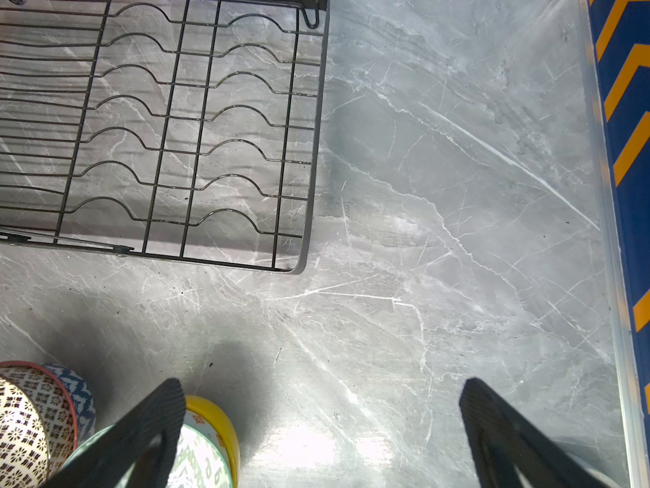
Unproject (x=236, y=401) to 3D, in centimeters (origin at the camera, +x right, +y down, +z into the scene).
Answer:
(-8.7, 14.6, 27.5)

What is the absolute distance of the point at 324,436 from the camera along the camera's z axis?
0.27 m

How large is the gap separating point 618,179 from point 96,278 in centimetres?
62.0

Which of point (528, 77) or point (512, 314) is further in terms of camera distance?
point (528, 77)

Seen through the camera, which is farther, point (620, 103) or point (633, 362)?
point (620, 103)

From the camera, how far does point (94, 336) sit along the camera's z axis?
28.4 centimetres

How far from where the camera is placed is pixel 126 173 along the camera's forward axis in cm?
30.1

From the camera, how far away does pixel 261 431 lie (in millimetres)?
272

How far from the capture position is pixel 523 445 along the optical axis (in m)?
0.07

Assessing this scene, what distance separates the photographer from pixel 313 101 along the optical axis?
0.994ft

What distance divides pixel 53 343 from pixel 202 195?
0.20 metres

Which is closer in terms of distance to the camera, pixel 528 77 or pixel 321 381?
pixel 321 381

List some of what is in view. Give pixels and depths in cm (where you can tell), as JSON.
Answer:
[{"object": "yellow bowl", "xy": [216, 422], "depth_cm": 22.5}, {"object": "black wire dish rack", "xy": [149, 126]}, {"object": "green-white bowl", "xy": [195, 460], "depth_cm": 19.4}]

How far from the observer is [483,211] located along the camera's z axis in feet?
0.96

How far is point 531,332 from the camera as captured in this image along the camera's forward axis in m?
0.28

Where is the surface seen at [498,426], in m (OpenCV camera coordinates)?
(0.049, 0.048, 0.079)

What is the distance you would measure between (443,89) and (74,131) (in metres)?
0.42

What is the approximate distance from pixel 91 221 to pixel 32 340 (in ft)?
0.41
